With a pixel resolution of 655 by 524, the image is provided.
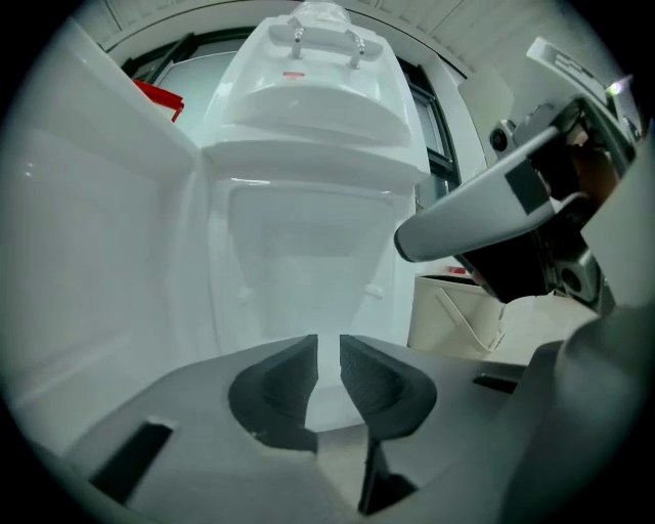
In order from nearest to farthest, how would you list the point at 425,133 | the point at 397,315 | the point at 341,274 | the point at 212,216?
the point at 212,216
the point at 397,315
the point at 341,274
the point at 425,133

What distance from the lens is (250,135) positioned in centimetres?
12.2

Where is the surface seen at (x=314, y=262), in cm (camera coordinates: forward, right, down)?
(35.9, -3.0, 0.6)

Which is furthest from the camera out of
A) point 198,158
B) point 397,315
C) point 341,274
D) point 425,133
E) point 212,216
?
point 425,133

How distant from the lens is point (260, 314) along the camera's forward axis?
31.1 centimetres

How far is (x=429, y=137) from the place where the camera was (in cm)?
99.0

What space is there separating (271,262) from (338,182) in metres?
0.223

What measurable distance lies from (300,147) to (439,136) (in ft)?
5.491

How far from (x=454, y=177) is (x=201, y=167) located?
5.257ft

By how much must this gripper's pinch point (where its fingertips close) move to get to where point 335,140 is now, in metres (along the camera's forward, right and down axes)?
(0.029, 0.000, -0.179)

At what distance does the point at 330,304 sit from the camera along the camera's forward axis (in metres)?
0.373

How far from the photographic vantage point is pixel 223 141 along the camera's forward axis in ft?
0.383

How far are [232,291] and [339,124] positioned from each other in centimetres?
24.4

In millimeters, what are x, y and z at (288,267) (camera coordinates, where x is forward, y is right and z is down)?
(344, -90, 18)

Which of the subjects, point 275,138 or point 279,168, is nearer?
point 275,138

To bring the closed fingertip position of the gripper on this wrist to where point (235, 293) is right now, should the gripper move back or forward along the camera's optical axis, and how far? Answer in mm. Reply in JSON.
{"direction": "forward", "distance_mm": 86}

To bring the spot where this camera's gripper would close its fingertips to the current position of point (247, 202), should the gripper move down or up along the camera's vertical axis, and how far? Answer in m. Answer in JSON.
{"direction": "up", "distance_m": 0.127}

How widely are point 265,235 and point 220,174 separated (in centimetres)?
17.4

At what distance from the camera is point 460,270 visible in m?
0.422

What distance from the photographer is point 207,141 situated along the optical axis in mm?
113

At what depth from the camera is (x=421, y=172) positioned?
17.2cm

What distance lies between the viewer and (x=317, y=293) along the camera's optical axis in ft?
1.198

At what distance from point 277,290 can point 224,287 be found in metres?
0.167

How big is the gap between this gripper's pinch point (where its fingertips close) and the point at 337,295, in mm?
266

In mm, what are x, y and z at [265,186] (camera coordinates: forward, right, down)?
(175, -77, -91)

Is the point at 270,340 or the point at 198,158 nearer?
the point at 198,158

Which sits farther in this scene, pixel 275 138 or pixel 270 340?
pixel 270 340
